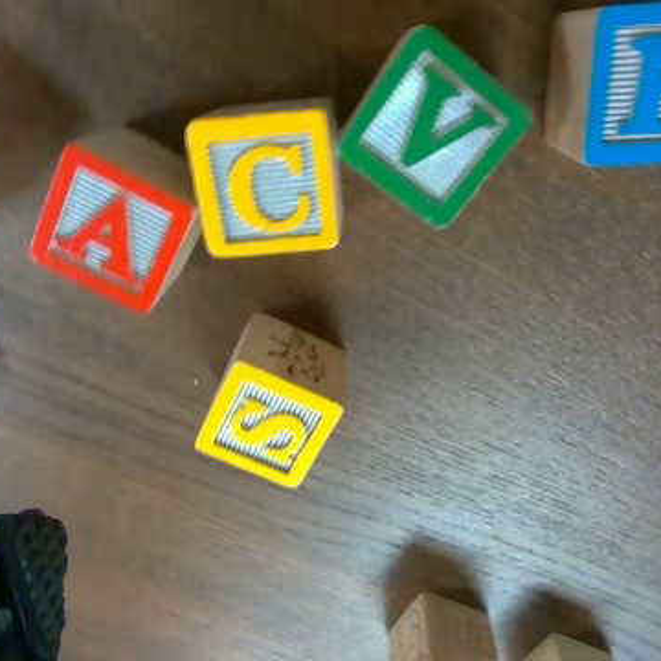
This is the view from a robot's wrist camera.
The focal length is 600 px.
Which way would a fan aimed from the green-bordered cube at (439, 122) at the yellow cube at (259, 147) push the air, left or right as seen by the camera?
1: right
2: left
2: left
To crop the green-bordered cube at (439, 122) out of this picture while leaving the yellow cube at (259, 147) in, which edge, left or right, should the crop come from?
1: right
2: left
1: right
